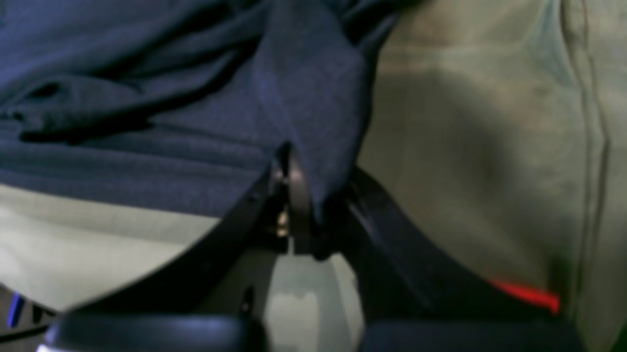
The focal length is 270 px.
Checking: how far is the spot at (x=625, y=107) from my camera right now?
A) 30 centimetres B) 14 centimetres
B)
